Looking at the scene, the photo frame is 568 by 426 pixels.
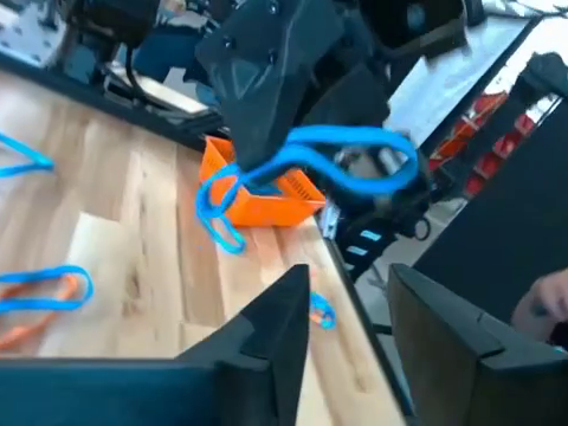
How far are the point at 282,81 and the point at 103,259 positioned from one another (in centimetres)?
25.6

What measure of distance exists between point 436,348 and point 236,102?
113mm

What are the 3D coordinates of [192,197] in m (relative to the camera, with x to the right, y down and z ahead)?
(-0.108, -0.019, 0.467)

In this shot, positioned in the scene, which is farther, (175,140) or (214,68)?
(175,140)

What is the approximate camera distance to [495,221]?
6.385 feet

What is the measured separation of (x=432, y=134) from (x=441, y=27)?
8.938 ft

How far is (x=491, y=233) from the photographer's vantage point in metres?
1.943

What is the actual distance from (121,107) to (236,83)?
40.4cm

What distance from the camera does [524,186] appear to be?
1.850 m

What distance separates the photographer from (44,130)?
0.413m

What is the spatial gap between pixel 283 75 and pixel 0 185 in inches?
11.84

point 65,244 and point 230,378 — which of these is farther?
point 65,244

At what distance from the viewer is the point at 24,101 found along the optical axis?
433mm

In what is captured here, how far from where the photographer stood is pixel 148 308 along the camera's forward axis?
31.4cm

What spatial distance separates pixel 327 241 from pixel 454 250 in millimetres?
1816

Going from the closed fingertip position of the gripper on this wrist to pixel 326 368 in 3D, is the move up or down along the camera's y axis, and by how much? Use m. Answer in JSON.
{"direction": "down", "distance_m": 0.130}

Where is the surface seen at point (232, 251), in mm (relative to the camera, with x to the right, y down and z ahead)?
(-55, 42, 427)

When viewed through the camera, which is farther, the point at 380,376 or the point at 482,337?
the point at 380,376

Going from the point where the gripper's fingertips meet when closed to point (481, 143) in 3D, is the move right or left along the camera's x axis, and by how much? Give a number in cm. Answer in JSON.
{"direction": "right", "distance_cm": 32.7}

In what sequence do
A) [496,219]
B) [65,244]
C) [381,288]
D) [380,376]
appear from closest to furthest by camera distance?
1. [65,244]
2. [380,376]
3. [496,219]
4. [381,288]

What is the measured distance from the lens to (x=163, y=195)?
0.440 metres

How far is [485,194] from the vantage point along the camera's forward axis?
2043 mm

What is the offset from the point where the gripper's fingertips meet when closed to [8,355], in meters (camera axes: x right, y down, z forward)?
(-0.181, 0.064, 0.130)

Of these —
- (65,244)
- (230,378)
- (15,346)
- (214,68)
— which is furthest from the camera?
(65,244)

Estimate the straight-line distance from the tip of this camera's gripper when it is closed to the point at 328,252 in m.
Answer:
0.444

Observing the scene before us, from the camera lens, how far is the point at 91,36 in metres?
0.469

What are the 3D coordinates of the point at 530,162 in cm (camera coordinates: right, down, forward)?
(126.8, -25.9, 185.5)
